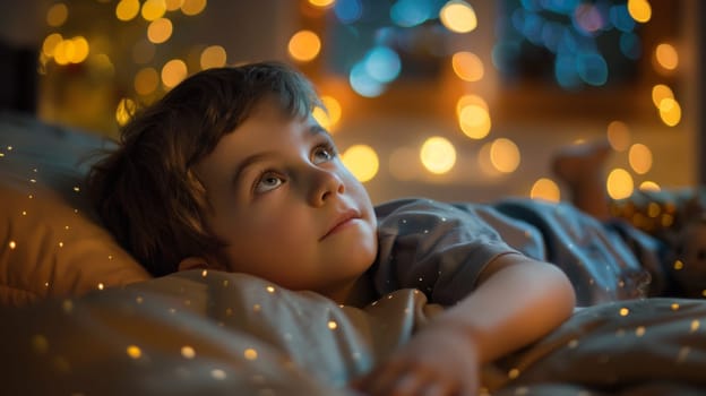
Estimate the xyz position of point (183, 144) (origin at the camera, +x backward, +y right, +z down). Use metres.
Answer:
(-0.95, -0.21, -0.07)

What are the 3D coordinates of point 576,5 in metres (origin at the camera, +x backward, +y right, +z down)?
(-3.33, 0.98, -0.85)

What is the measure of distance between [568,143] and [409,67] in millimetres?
759

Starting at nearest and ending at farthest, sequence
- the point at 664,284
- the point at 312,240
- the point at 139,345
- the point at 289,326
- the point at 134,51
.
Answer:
the point at 139,345 < the point at 289,326 < the point at 312,240 < the point at 664,284 < the point at 134,51

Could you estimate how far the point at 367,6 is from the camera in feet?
10.8

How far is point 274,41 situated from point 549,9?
4.01 feet

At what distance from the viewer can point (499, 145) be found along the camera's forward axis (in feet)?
10.6

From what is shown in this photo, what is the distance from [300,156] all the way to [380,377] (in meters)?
0.41

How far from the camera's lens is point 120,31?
297 centimetres

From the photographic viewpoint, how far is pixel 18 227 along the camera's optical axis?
907 millimetres

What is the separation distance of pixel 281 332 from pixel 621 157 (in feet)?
9.32

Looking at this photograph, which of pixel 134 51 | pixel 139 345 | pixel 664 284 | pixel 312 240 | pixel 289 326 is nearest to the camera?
pixel 139 345

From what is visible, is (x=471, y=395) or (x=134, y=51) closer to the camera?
(x=471, y=395)

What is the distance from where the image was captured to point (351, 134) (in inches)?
127

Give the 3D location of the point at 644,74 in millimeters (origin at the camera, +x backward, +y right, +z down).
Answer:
(-3275, 1261, -536)

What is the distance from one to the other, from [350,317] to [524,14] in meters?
2.86

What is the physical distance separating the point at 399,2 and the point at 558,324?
107 inches

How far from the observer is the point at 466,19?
10.5 ft

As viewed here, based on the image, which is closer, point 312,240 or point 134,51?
point 312,240

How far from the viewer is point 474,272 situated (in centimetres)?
84

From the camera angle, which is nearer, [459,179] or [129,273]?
[129,273]

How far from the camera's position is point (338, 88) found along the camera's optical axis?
3.24 metres

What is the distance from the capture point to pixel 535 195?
3.17 m
